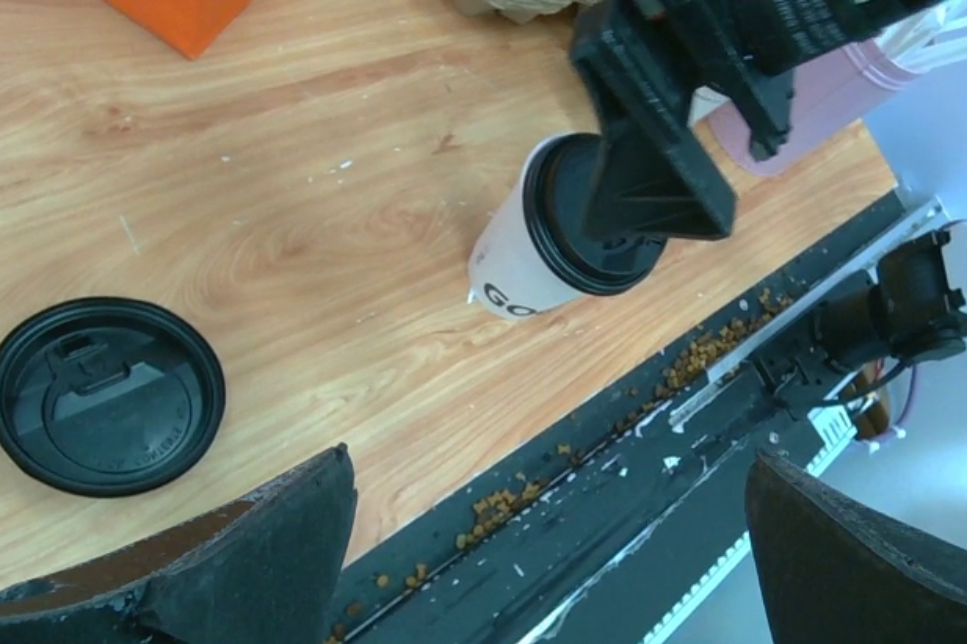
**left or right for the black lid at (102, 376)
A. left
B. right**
A. left

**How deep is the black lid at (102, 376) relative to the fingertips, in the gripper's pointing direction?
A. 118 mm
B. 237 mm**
A. 118 mm

